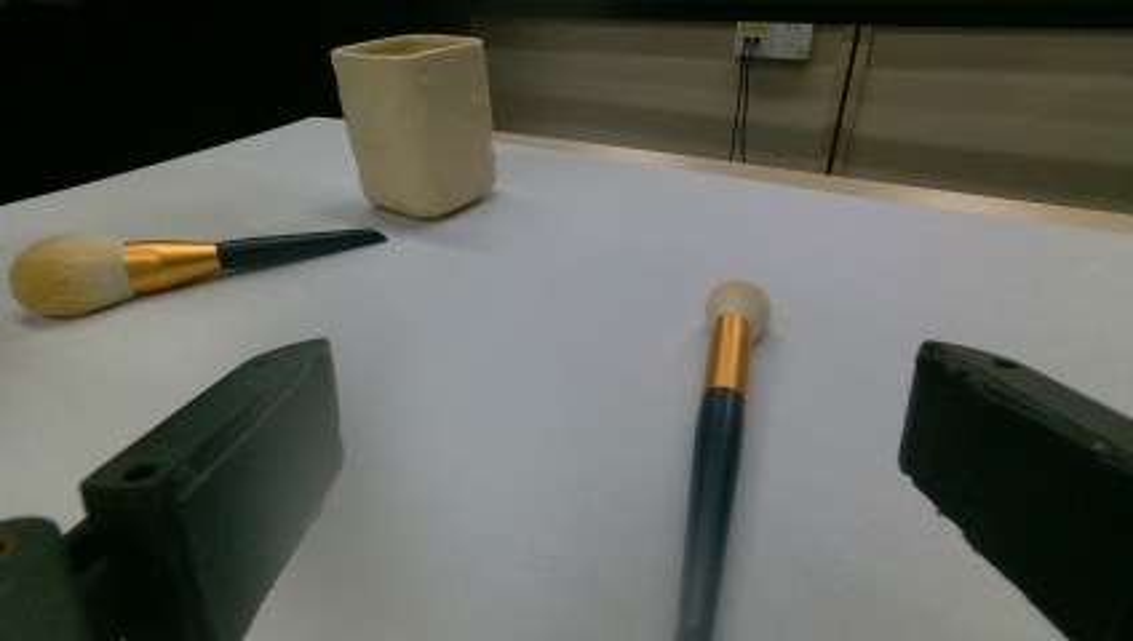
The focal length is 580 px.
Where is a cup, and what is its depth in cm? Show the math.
Location: (415, 100)
Edge pixels: (350, 136), (491, 116)
Span in the image = √((491 - 350)² + (136 - 116)²) = 142 px
Actual span ≈ 9.6 cm
Depth = focal length · actual span / span in the image = 580 · 9.6 / 142 = 39.2 cm
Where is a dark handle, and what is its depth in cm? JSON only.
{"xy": [717, 447], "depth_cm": 19.8}
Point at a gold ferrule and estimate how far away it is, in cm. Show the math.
Location: (167, 263)
Edge pixels: (172, 241), (172, 287)
Span in the image = 287 - 241 = 46 px
Actual span ≈ 2.6 cm
Depth = focal length · actual span / span in the image = 580 · 2.6 / 46 = 32.8 cm
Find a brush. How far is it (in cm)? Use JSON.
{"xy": [81, 273], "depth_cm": 30.5}
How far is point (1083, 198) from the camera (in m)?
1.236
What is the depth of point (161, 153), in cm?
77.6
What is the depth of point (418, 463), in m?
0.216
